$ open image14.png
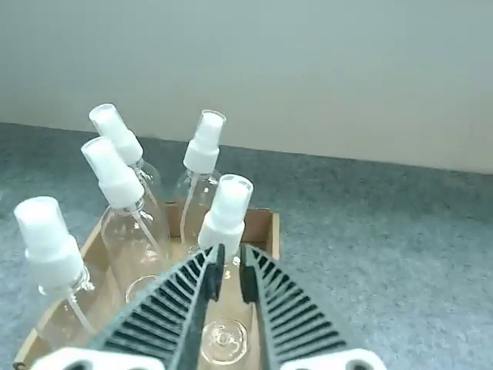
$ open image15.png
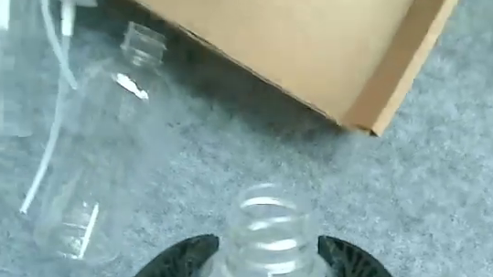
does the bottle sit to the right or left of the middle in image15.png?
left

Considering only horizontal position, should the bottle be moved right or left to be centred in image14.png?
right

